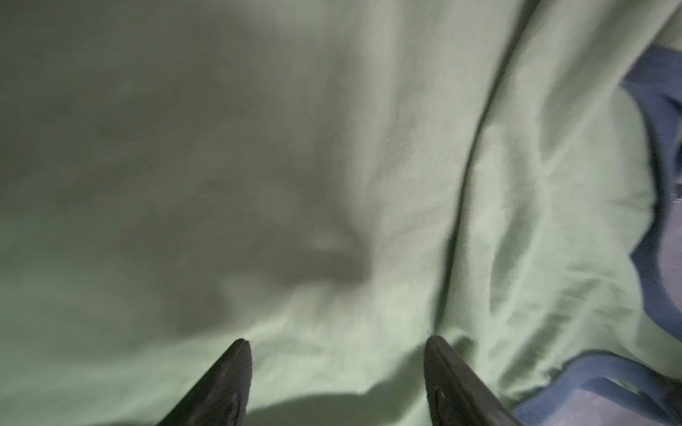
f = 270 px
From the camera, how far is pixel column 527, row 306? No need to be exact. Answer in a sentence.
The depth of pixel column 527, row 306 is 17 cm.
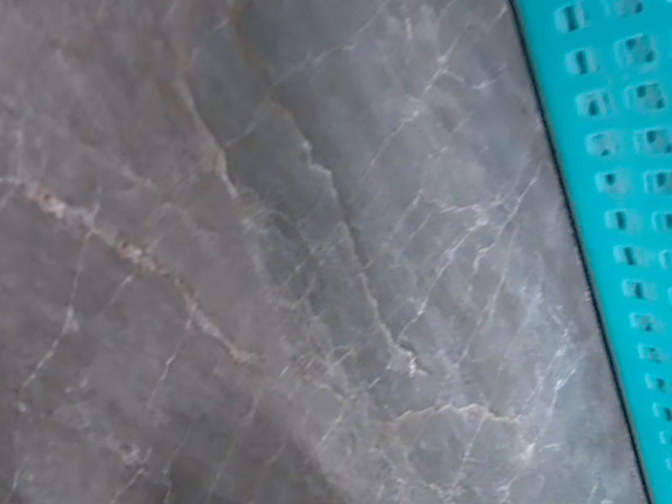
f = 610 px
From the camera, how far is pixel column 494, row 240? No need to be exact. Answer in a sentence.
The depth of pixel column 494, row 240 is 18 cm.
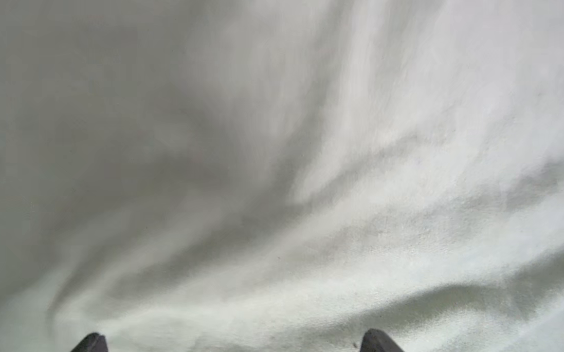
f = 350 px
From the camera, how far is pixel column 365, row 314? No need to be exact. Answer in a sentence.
The depth of pixel column 365, row 314 is 18 cm.
